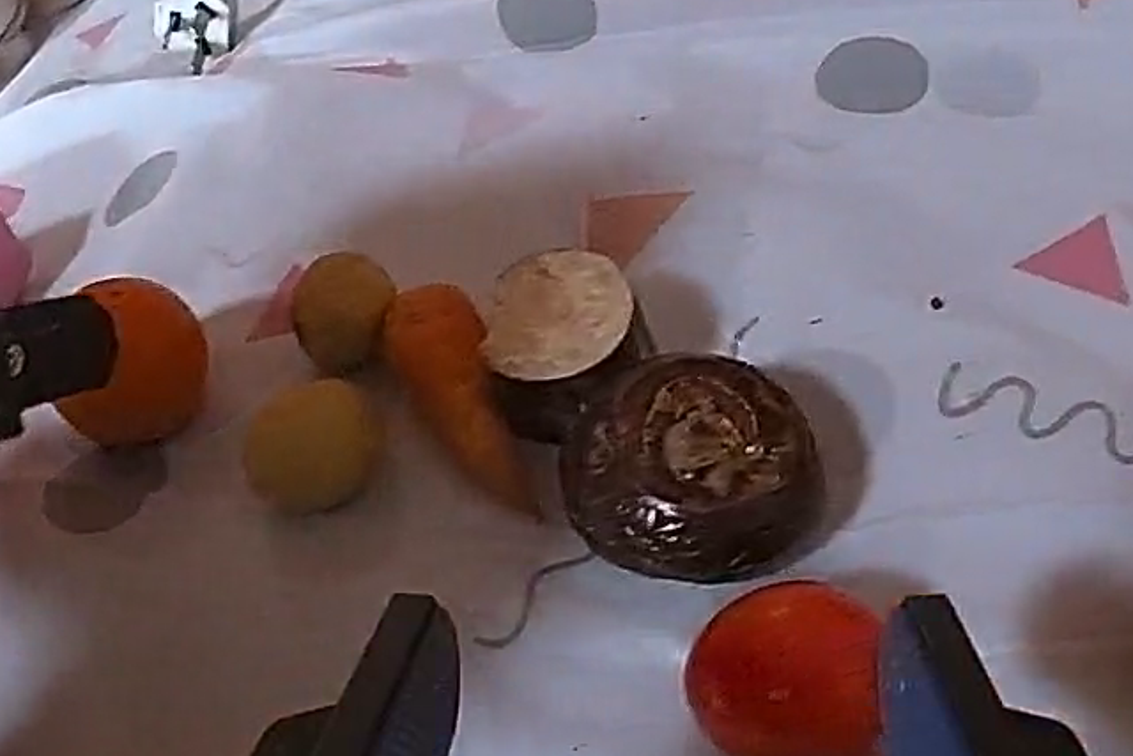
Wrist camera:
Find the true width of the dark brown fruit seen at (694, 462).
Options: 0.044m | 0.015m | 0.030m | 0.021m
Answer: 0.044m
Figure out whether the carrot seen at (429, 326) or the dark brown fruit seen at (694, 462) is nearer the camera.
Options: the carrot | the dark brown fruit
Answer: the dark brown fruit
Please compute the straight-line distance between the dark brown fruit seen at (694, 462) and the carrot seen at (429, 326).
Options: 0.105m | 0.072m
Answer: 0.072m
